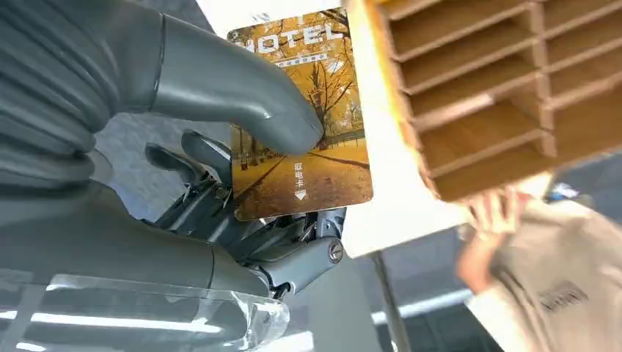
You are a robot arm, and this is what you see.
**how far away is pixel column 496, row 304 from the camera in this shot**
Estimated at 67.9 centimetres.

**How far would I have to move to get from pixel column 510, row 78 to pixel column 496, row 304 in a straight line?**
That's roughly 60.2 centimetres.

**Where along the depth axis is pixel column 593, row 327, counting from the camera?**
62.7 centimetres.

